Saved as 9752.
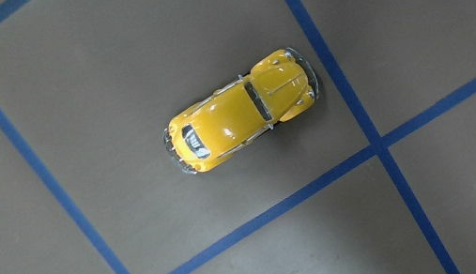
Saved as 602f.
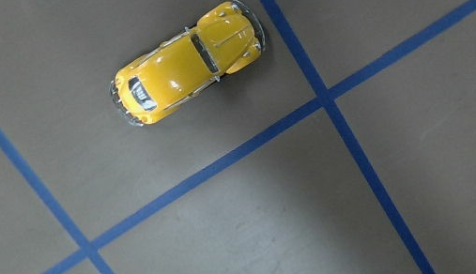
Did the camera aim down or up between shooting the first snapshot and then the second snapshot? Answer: Down
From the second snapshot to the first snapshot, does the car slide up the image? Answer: No
